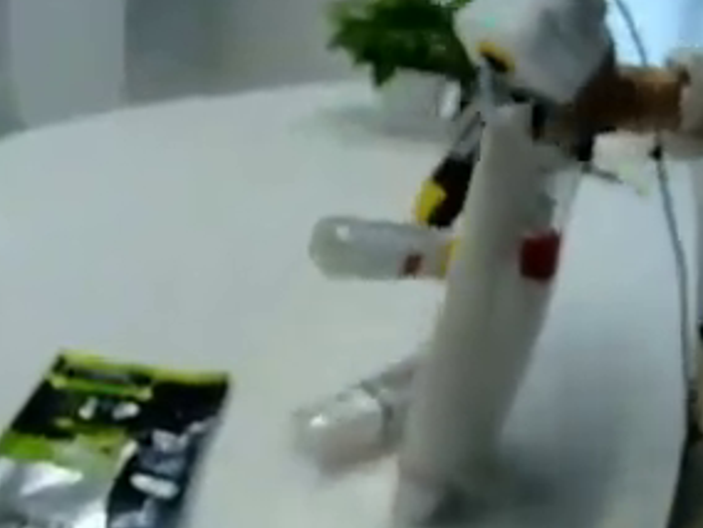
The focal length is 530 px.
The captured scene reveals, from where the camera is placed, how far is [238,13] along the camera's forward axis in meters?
2.718

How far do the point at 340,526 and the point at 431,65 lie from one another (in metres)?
0.881

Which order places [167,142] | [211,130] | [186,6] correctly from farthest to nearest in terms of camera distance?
[186,6] → [211,130] → [167,142]

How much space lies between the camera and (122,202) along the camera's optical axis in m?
0.565

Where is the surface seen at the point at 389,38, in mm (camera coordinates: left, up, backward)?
(-86, 426, -935)

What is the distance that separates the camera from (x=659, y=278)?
1.789ft

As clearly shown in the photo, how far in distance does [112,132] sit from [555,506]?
0.924 metres

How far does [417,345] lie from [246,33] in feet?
9.218

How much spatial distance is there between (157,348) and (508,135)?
10.50 inches

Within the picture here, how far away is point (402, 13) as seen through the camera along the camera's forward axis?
3.195ft

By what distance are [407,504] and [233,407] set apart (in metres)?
0.117

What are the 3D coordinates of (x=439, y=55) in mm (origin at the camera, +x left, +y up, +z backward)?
(-171, 380, -905)

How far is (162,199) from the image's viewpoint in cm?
57.5

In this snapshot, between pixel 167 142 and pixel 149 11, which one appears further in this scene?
pixel 149 11

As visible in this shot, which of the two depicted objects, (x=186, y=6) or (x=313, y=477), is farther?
(x=186, y=6)

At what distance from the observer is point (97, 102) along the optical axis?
2.568 metres

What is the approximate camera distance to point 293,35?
2.626 m

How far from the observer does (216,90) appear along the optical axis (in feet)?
9.765

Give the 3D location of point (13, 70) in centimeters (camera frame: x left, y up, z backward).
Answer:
(157.0, 101.1, -205.4)

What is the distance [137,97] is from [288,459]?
357.4 cm

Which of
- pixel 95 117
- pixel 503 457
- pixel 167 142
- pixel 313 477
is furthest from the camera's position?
pixel 95 117

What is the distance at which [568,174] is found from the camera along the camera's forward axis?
0.669 feet

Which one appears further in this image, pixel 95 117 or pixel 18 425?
pixel 95 117
